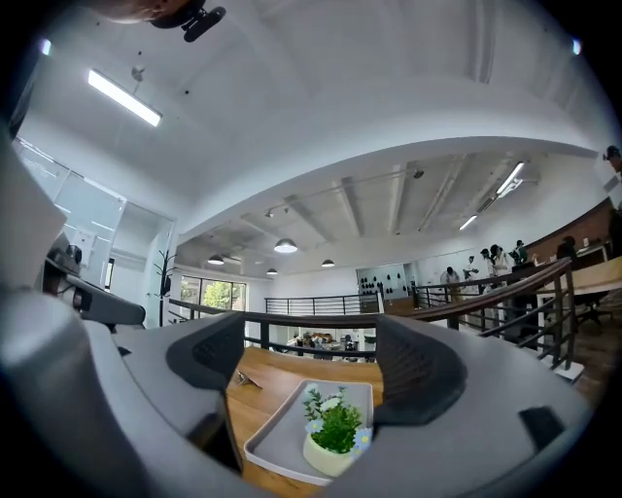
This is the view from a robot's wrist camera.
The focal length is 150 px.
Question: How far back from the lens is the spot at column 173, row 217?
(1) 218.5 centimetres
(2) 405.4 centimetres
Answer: 1

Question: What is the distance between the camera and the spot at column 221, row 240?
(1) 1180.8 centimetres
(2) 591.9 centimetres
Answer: 2

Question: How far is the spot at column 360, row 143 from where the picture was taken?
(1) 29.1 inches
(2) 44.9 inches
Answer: 2

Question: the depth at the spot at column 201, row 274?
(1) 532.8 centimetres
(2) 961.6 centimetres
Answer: 1

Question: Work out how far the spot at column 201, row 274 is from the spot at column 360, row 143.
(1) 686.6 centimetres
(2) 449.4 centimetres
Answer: 1

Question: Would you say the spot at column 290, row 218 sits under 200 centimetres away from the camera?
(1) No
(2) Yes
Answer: 1

